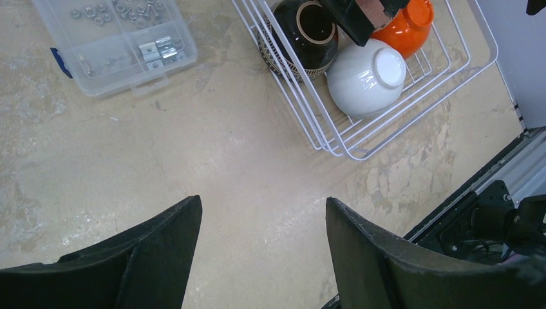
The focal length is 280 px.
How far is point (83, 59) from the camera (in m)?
0.29
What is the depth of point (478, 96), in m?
0.55
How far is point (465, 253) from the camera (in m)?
0.51
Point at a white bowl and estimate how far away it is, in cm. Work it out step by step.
Pixel: (366, 71)
Edge pixels: (342, 51), (391, 104)
Span in the image = √((391 - 342)² + (104 - 51)²) = 72 px
Real span ≈ 10.2 cm
Distance from the camera = focal length · real span / span in the image = 280 · 10.2 / 72 = 39.7 cm
